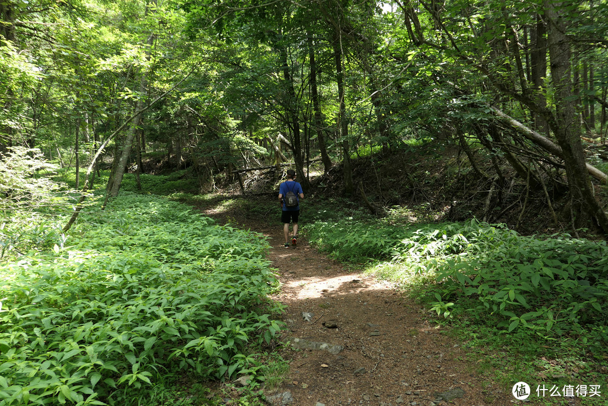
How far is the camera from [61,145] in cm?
1747

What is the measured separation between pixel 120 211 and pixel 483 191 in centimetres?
1107

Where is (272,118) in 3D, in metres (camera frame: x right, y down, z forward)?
(-1.54, -4.09, 14.00)

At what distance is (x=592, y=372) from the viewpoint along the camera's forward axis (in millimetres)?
2701

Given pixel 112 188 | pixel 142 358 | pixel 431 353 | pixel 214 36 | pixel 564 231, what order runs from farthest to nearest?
pixel 112 188
pixel 214 36
pixel 564 231
pixel 431 353
pixel 142 358

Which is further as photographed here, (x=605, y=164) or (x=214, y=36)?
(x=214, y=36)

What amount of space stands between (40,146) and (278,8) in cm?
1478

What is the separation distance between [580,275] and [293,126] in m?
10.9

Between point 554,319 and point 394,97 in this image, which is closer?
point 554,319

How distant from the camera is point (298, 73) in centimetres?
1376

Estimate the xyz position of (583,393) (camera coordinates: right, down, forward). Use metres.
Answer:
(2.45, 1.66, 2.53)

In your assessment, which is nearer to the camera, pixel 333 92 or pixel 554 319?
pixel 554 319

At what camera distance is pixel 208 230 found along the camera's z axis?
740 centimetres

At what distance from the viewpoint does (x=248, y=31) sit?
10.1 metres

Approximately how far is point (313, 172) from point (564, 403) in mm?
14793

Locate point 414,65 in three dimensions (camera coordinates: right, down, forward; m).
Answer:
(2.45, -3.05, 6.38)

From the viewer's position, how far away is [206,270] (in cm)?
505

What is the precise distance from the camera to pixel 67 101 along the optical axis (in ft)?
32.6

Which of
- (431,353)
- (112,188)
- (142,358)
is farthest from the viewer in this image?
(112,188)

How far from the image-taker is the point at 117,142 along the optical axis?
48.7ft

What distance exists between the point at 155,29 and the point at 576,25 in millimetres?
9996

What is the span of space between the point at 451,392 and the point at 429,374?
309mm

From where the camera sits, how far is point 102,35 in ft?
33.1
